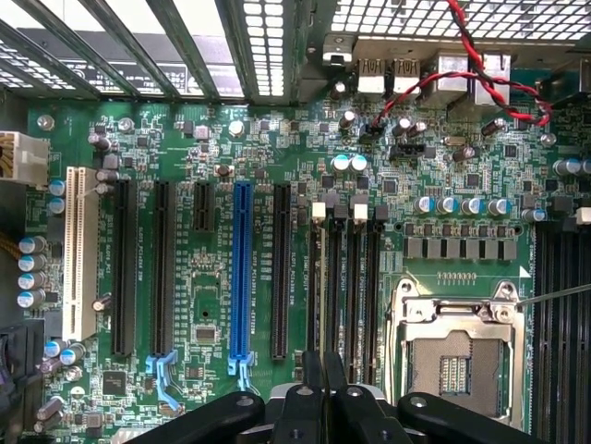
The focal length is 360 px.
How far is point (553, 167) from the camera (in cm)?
19.9
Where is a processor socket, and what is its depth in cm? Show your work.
Pixel: (458, 347)
Edge pixels: (391, 351), (524, 355)
Apparent size = √((524 - 391)² + (355 - 351)²) = 133 px
Actual size ≈ 7.4 cm
Distance from the camera = focal length · actual size / apparent size = 360 · 7.4 / 133 = 20.0 cm
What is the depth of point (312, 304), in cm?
19.4
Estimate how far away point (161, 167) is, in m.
0.193
